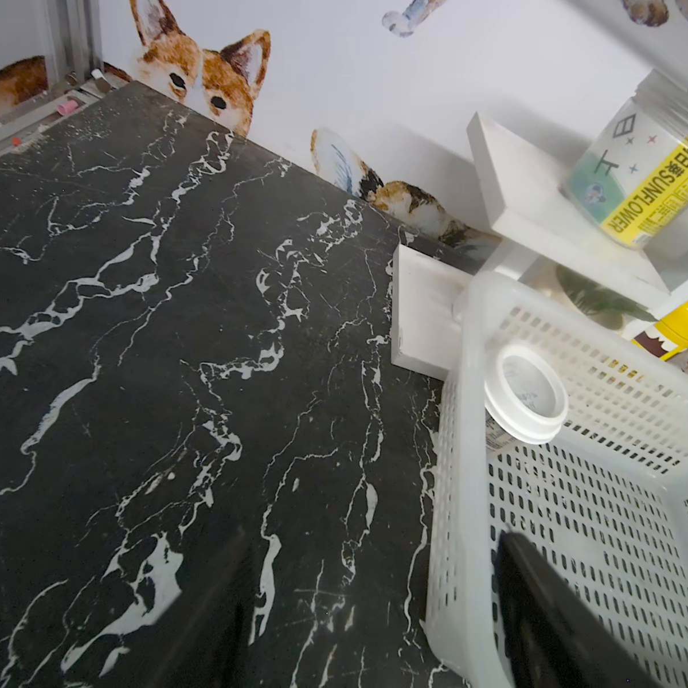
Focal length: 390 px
How far is the white slotted basket at pixel (456, 505) beyond where the jaws currently end, along the gripper axis (mm)?
67

Sighting down the gripper, is the white slotted basket at pixel (456, 505) within 30 millimetres of that line? (Y/N)
N

